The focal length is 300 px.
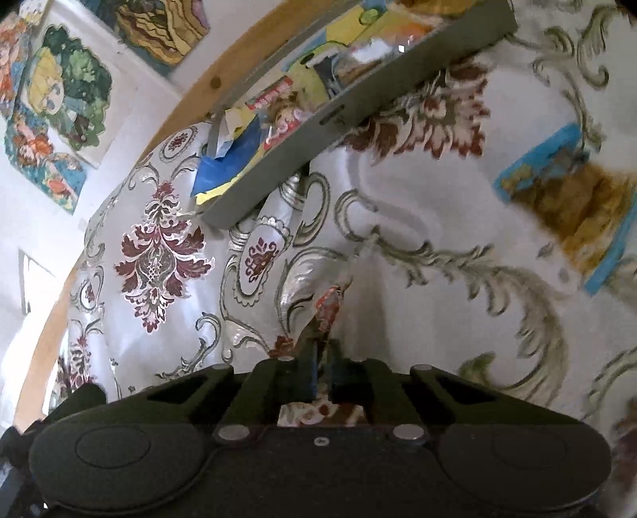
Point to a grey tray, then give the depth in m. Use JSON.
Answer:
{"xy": [319, 120], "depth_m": 0.208}

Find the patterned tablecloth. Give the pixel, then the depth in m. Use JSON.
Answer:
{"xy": [418, 311], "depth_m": 0.168}

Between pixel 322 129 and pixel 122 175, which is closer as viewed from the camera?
pixel 322 129

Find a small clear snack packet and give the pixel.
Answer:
[325, 311]

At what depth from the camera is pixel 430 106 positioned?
0.173 meters

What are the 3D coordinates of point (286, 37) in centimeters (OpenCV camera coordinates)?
(-5.3, -35.2, 33.6)

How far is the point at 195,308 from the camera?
0.994ft

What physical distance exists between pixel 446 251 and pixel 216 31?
520mm

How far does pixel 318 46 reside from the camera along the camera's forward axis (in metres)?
0.325

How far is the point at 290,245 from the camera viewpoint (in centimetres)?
22.8

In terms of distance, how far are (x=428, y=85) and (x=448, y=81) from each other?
16 millimetres

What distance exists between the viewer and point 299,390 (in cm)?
8.9

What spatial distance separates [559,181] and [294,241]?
0.188 m

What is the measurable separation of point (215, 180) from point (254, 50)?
0.234 m

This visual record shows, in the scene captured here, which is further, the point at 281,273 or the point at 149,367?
the point at 149,367

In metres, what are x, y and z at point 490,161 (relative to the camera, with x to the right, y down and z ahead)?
(0.104, -0.070, 0.152)

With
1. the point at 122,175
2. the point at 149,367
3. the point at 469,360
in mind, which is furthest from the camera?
the point at 122,175

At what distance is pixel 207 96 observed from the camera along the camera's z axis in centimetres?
40.2

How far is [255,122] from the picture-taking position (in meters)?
0.357

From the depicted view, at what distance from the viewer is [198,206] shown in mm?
270
